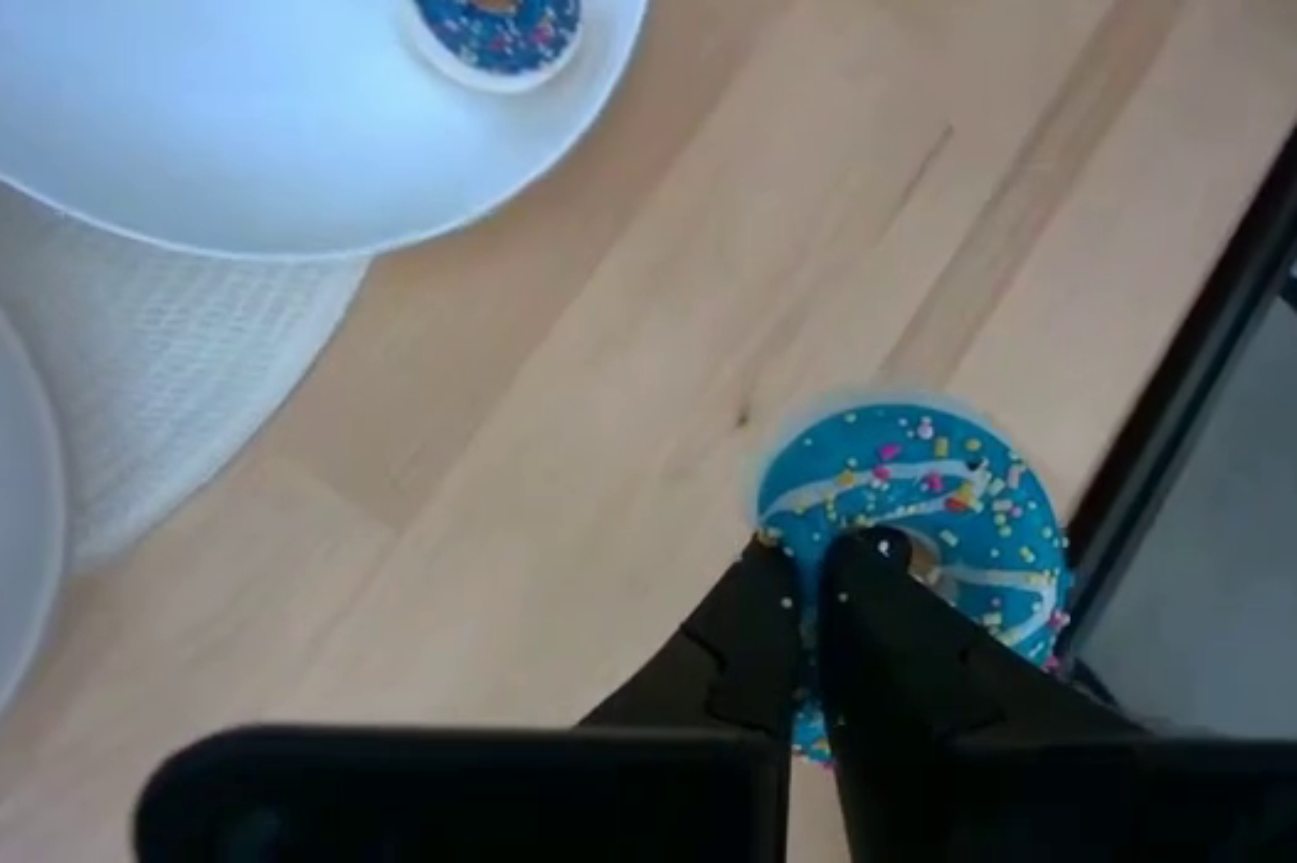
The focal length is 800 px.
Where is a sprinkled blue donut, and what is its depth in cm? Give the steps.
Position in the image: (511, 40)
Endpoints: (427, 25), (578, 25)
Apparent size = 578 − 427 = 151 px
Real size ≈ 3.9 cm
Distance = focal length × real size / apparent size = 800 × 3.9 / 151 = 20.7 cm
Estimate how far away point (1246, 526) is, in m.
1.399
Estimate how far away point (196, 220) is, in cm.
19.7
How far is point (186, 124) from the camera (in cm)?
20.5
